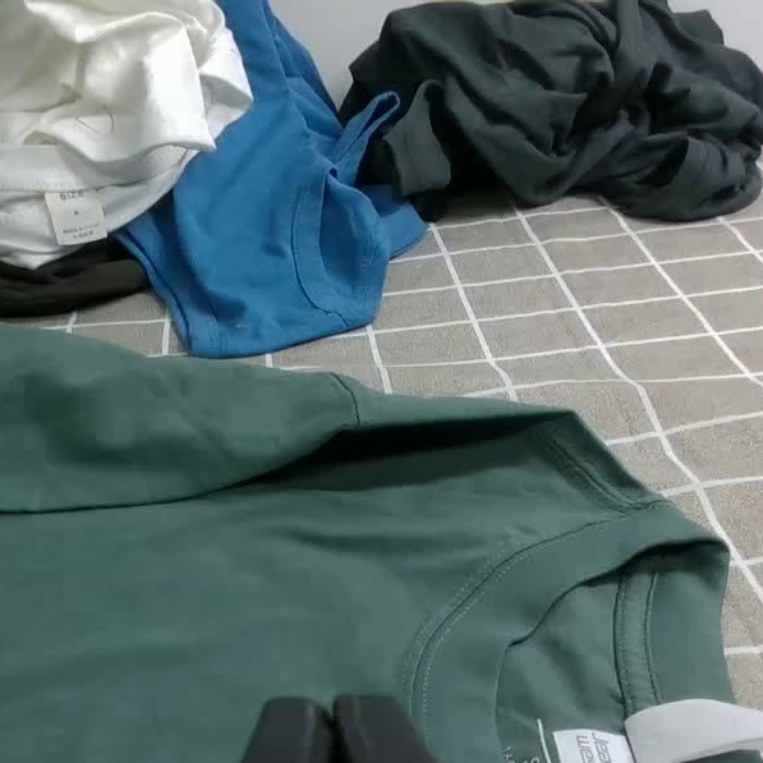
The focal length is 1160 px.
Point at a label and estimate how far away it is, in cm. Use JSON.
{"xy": [596, 755], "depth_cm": 32.0}
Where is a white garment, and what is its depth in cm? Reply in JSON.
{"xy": [73, 93], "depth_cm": 58.8}
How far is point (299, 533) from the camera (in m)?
0.420
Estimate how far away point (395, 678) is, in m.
0.355
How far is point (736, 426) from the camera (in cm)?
45.5
